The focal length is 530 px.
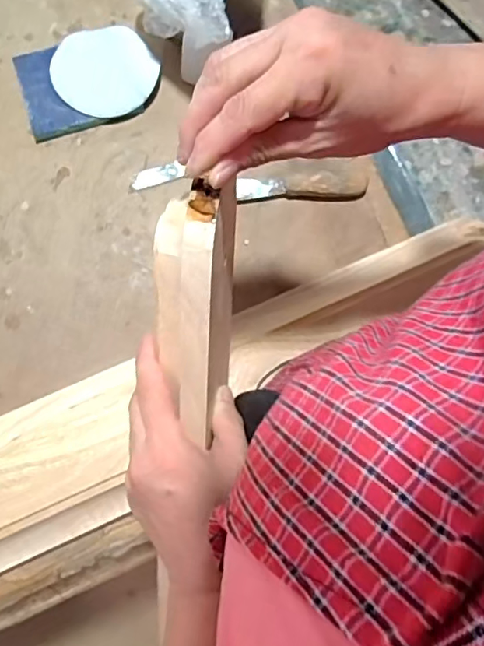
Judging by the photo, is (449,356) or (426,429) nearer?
(426,429)

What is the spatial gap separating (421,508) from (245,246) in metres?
0.39

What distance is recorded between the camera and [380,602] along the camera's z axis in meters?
0.16

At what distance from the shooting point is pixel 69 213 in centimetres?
51.4

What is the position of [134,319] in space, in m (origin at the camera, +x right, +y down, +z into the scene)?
(-0.112, -0.006, 0.520)

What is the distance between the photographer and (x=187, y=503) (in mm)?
299

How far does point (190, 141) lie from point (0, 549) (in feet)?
1.28

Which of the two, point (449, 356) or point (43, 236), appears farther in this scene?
point (43, 236)

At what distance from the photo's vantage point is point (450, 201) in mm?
582

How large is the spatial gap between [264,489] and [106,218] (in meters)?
0.38

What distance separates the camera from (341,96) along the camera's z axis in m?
0.23

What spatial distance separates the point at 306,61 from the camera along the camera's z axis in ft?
0.73

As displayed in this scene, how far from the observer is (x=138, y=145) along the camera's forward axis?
0.53 m

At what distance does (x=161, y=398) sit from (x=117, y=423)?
0.17 meters

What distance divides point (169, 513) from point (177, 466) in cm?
2.7

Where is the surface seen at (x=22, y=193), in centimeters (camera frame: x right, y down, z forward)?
(-23.0, -13.7, 50.8)

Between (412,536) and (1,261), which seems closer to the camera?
(412,536)

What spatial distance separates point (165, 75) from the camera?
1.784ft

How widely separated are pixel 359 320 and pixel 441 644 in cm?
38.1

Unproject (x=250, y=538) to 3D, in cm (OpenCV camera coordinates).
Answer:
(0.0, 7.8, 20.6)

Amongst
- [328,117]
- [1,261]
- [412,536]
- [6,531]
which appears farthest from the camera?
[1,261]

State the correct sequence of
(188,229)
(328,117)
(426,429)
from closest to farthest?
(426,429)
(328,117)
(188,229)

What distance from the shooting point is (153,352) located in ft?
1.09
